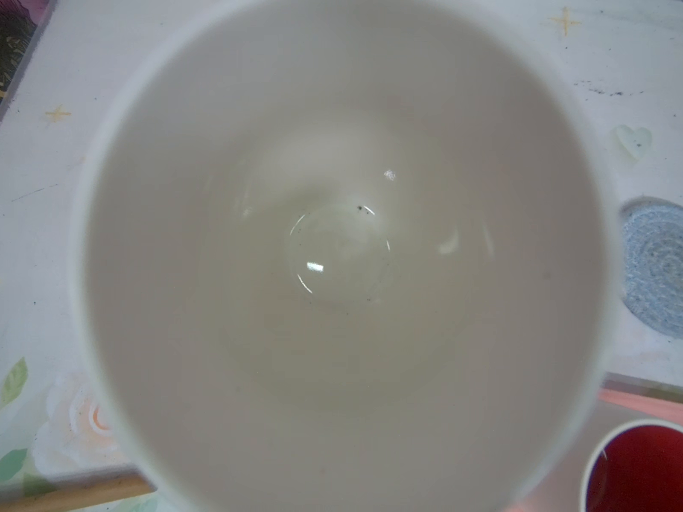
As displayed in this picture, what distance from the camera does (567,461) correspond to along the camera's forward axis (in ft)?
0.500

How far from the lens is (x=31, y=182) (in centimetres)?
24.8

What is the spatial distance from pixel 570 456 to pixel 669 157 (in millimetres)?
289

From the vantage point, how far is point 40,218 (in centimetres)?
24.2

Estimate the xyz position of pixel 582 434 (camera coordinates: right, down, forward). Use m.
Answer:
(0.124, 0.086, 0.154)

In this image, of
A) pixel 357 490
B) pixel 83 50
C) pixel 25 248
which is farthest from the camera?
pixel 83 50

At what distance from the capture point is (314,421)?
0.085 metres

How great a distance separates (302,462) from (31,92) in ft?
1.306

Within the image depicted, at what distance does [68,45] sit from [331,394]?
0.405 m

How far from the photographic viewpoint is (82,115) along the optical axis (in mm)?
262

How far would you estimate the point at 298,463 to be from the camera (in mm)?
71

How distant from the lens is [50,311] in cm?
22.8

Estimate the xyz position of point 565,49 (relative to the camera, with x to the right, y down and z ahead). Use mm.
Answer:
(230, -198, 294)

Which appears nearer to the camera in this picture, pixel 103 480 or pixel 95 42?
pixel 103 480

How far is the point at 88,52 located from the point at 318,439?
39.5 centimetres

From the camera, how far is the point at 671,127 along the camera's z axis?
0.280m

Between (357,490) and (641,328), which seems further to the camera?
(641,328)
